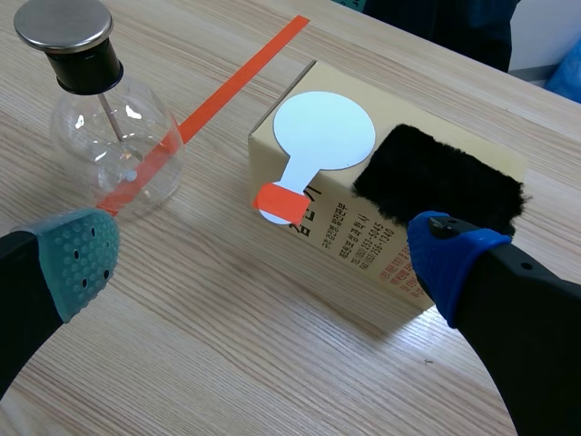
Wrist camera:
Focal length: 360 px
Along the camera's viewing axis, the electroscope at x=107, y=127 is 25 cm out.
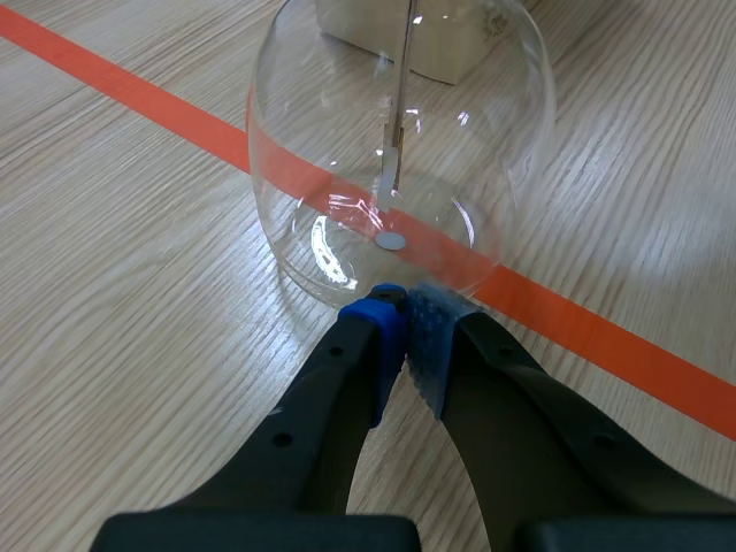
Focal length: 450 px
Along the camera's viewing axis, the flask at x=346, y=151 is 21 cm out.
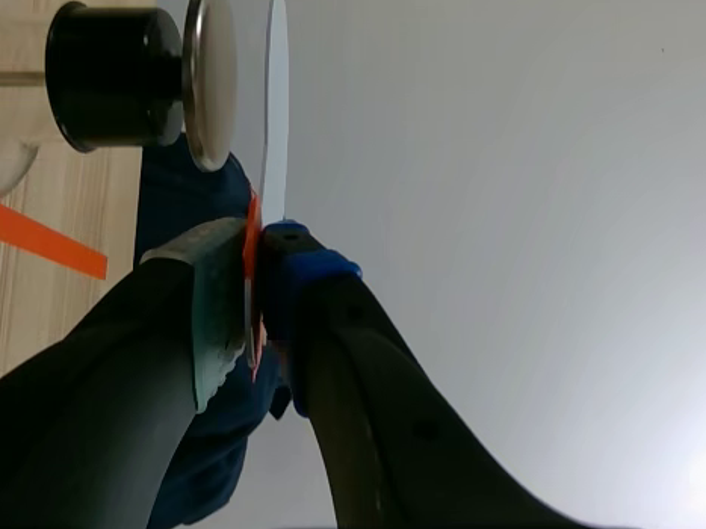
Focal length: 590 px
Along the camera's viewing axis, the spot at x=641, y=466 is 150 cm out.
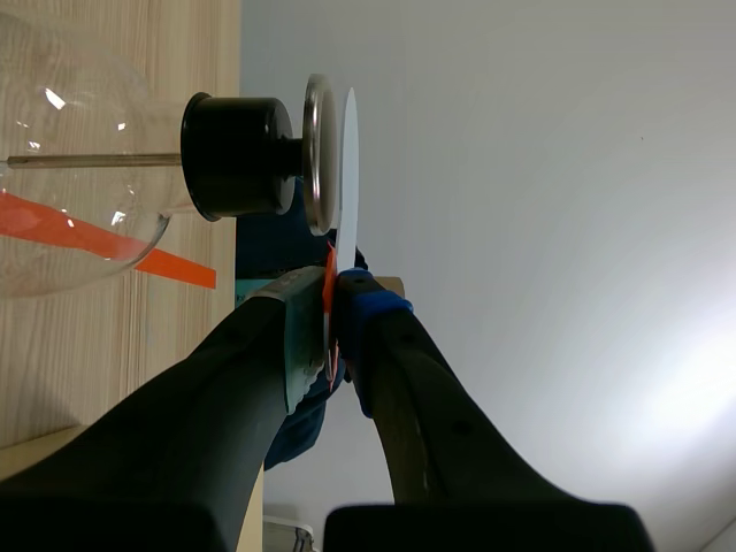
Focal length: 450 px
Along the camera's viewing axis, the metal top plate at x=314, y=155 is 12 cm out.
